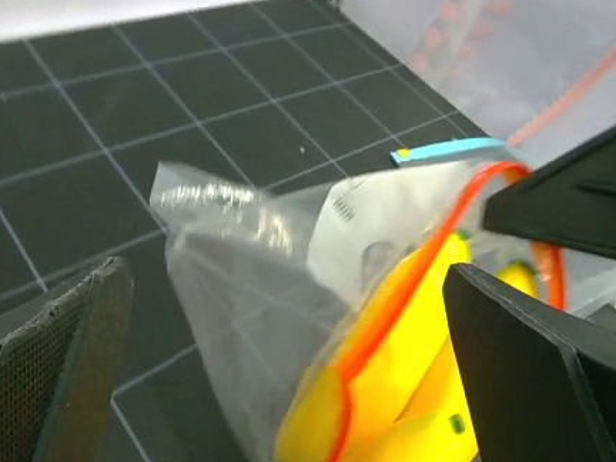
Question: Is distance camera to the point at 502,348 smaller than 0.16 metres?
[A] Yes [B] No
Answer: [A] Yes

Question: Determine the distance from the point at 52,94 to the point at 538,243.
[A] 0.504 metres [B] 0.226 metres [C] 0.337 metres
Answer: [A] 0.504 metres

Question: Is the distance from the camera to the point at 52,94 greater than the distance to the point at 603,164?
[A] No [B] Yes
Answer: [B] Yes

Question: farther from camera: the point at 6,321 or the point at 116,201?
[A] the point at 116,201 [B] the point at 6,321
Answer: [A] the point at 116,201

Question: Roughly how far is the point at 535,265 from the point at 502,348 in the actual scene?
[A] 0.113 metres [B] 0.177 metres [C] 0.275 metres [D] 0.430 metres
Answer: [A] 0.113 metres

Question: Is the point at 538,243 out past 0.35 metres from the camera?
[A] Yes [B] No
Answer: [B] No

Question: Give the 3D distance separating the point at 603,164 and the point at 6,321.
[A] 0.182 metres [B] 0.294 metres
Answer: [A] 0.182 metres

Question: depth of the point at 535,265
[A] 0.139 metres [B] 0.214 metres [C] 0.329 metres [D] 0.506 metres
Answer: [B] 0.214 metres

